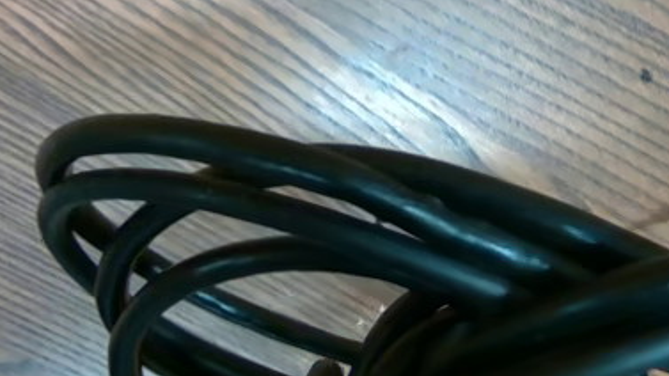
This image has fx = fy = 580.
Prompt: Any idea how far point (503, 0) is from point (423, 259)? Measure in cm. Digits only.
Response: 18.3

Prompt: Point (15, 277): less than 42 cm from camera? Write 1 for yes and 0 for no.
Response: 1

Prompt: please estimate depth for point (423, 259)
Measure in cm. Digits only.
Response: 8.1

Prompt: Could you estimate how far point (503, 0) is from the camera? Measure in cm. Digits only.
Response: 23.2

Prompt: Tell me if point (446, 343) is nearer to the camera than 19 cm. Write 1 for yes and 0 for no.
Response: 1

